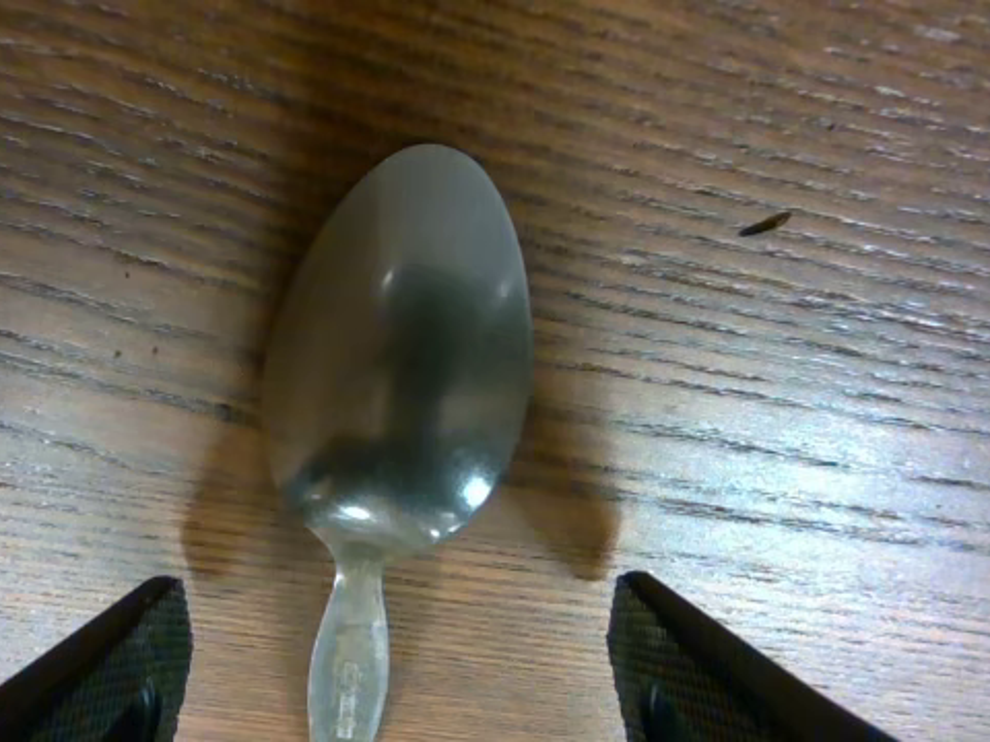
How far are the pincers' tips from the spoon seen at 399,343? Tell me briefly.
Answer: Distance is 4.5 centimetres.
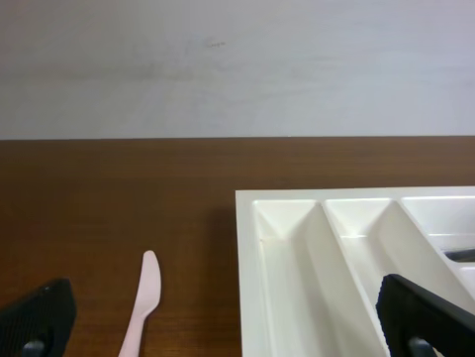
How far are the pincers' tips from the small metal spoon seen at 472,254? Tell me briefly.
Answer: Distance is 36.6 centimetres.
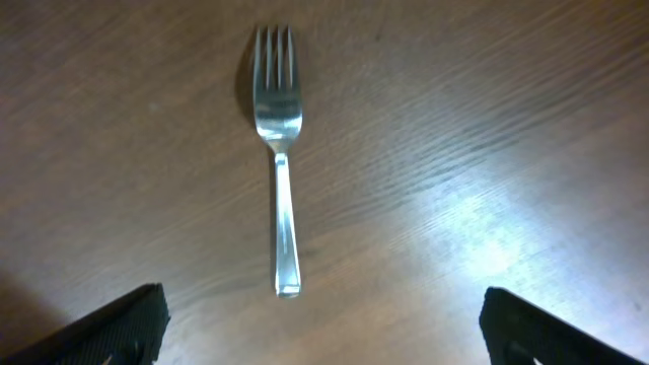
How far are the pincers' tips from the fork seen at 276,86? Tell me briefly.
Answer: Distance is 13.2 centimetres.
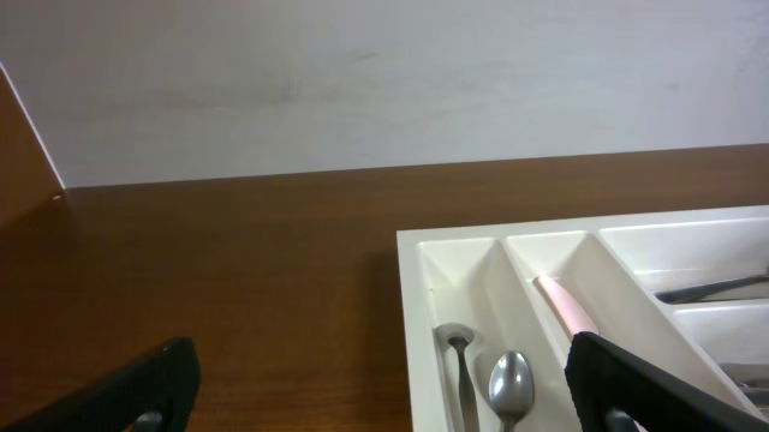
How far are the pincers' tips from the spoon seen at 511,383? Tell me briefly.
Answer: Distance is 19.4 centimetres.
